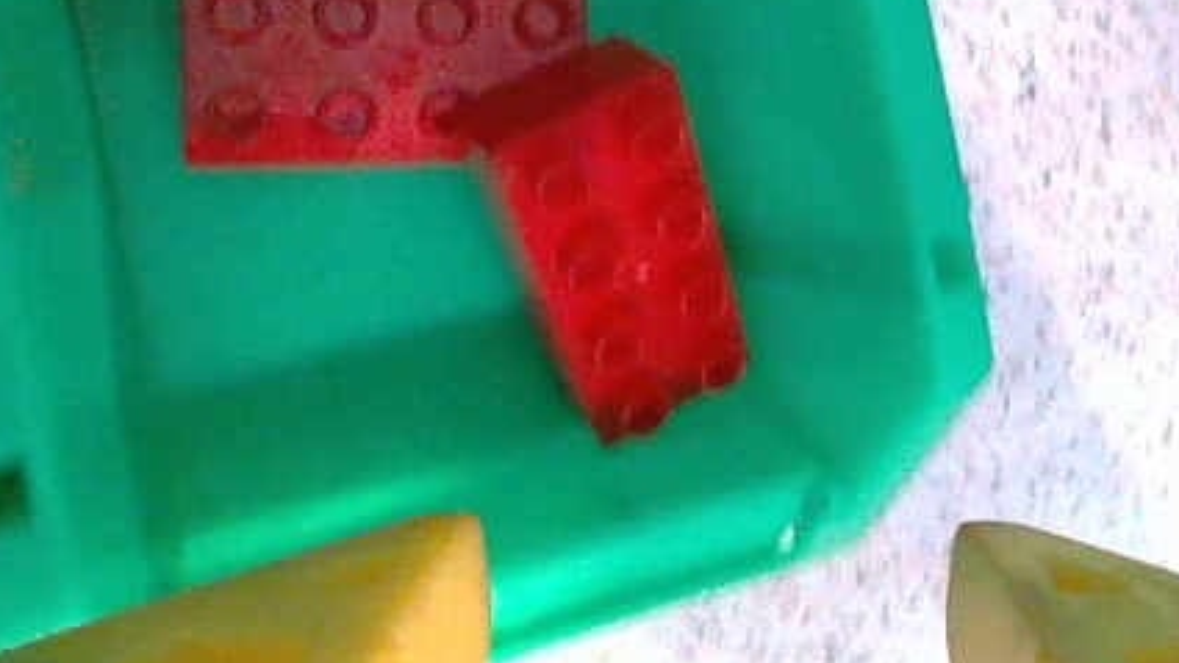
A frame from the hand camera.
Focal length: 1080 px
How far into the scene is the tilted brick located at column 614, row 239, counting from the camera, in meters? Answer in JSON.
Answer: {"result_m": 0.170}
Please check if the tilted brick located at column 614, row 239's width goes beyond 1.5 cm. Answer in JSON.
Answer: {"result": true}
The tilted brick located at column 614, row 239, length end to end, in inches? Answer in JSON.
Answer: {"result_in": 2.4}
